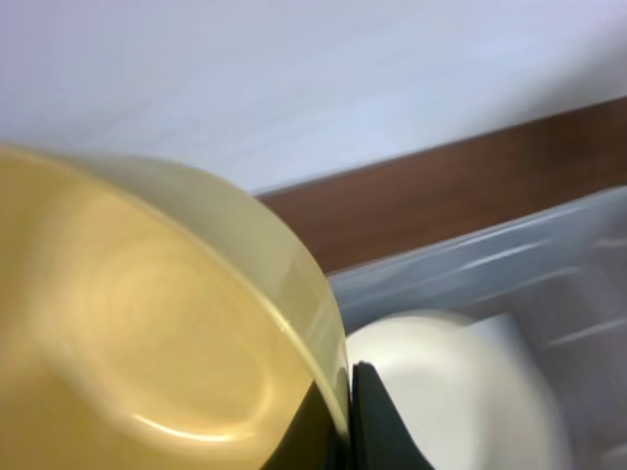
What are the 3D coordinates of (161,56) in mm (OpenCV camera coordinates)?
(-131, -154, 378)

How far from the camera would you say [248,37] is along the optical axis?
379 millimetres

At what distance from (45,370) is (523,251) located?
367 millimetres

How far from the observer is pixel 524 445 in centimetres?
32.8

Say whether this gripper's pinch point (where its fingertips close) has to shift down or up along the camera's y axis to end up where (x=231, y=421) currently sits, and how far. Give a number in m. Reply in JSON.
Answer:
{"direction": "down", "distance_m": 0.027}

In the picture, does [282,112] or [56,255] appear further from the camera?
[282,112]

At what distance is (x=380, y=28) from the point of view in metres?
0.399

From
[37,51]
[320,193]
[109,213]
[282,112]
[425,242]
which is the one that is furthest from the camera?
[320,193]

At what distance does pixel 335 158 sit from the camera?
21.10 inches

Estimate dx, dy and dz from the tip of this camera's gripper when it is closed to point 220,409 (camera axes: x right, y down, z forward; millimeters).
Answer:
(-38, 23, 45)

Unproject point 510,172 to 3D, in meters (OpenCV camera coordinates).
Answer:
(0.252, -0.080, 0.523)

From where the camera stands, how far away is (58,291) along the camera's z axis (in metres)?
0.134

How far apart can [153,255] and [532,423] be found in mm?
335

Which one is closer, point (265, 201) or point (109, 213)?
point (109, 213)

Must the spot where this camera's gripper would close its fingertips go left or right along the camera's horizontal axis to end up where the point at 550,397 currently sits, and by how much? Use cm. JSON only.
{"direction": "right", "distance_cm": 22.1}

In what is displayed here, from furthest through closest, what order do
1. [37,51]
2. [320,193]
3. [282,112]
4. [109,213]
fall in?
[320,193] > [282,112] > [37,51] > [109,213]

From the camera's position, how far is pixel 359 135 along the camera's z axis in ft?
1.681

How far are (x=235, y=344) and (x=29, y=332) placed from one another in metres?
0.062

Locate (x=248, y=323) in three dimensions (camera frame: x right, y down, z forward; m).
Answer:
(-0.019, 0.026, 0.129)

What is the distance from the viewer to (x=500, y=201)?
0.504m

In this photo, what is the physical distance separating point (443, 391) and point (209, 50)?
37.8 cm

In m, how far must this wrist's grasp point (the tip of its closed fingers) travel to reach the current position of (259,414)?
0.054

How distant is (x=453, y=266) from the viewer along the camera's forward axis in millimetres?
367

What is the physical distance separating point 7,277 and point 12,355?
0.079 feet

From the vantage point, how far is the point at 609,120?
0.540 m

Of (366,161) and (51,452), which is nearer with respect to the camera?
(51,452)
